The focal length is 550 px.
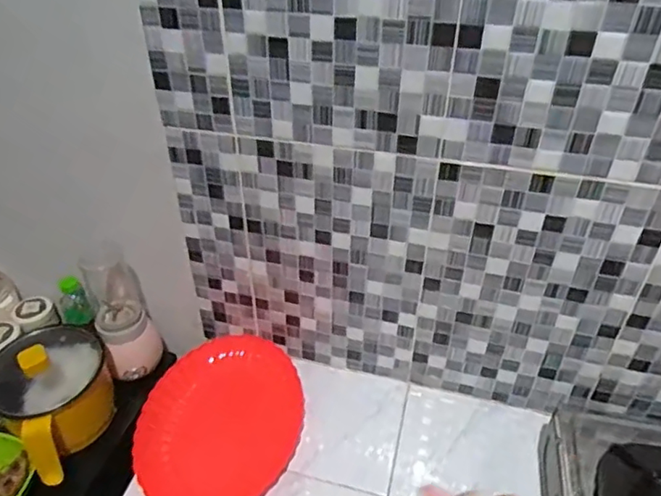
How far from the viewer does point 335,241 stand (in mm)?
739

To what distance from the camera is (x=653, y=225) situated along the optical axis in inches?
23.92

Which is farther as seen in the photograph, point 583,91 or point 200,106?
point 200,106

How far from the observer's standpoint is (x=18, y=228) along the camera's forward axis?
920 millimetres

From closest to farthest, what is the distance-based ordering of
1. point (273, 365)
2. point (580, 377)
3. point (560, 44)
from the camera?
point (560, 44)
point (580, 377)
point (273, 365)

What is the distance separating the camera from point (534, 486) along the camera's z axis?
2.386ft

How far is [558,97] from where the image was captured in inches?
21.78

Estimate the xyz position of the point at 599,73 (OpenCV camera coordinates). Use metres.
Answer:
(0.250, -0.163, 0.530)

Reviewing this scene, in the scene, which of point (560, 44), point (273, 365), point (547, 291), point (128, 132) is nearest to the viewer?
point (560, 44)

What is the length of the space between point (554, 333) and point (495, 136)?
0.957 ft

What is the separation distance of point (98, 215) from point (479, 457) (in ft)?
2.506

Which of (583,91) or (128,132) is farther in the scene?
(128,132)

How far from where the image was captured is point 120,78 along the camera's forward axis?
38.07 inches

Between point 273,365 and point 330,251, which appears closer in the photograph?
point 330,251

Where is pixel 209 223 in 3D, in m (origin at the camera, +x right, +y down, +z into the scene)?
(-0.173, -0.035, 0.780)

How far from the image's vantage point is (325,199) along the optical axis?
0.701 metres

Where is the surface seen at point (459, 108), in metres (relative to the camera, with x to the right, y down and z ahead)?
(0.134, -0.146, 0.587)

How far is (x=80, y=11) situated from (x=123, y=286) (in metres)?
0.455

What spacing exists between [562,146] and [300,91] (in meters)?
0.282

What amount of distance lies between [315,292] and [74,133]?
0.503 m

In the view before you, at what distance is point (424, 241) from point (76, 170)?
24.71 inches

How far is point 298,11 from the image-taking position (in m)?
0.560

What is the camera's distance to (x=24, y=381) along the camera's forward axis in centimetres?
82.5
